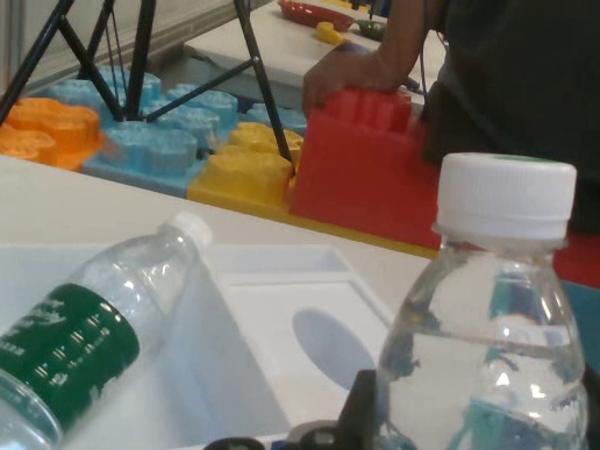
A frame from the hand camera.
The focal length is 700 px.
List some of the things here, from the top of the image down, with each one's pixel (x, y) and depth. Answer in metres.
blue toy block: [77, 92]; 1.142 m
blue toy block: [223, 105]; 1.283 m
blue toy block: [295, 121]; 1.300 m
blue toy block: [202, 125]; 1.150 m
blue toy block: [142, 155]; 1.001 m

